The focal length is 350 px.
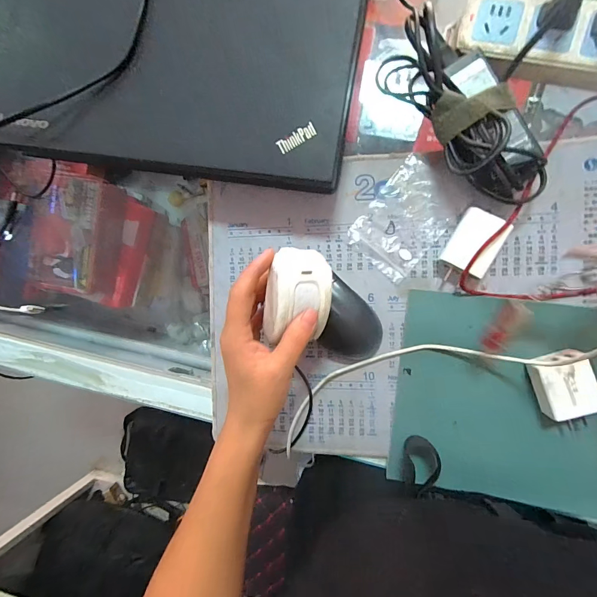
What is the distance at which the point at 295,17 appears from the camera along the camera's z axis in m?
0.279

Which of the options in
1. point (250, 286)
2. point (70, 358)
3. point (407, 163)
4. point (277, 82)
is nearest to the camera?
point (250, 286)

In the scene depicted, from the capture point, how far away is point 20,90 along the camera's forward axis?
1.050 ft

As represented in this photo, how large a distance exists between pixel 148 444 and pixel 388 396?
1280 millimetres

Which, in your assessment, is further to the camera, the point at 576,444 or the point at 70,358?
the point at 70,358

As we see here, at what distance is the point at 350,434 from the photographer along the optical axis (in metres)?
0.346

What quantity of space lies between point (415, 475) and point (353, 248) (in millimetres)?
222

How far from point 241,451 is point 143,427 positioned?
126.3cm

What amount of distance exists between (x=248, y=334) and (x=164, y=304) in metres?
0.443

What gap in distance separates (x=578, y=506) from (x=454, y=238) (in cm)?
26.7

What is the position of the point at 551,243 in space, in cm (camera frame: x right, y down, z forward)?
(22.6, -4.9, 30.8)

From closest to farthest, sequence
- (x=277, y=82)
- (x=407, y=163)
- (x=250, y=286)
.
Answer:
(x=250, y=286) → (x=277, y=82) → (x=407, y=163)

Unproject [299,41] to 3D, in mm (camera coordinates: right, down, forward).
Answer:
(1, -207, 279)

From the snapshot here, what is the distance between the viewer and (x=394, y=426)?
13.27 inches

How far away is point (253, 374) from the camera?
254 millimetres

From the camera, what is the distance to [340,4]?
0.876 feet

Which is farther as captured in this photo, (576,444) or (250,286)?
(576,444)

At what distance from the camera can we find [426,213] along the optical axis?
1.065ft

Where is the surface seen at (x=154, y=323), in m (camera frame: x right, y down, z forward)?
(-0.276, 0.049, 0.660)

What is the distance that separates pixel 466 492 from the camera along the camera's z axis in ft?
1.063

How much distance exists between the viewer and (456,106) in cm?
27.1

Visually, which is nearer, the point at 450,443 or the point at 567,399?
the point at 567,399

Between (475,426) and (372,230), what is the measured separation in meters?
0.208
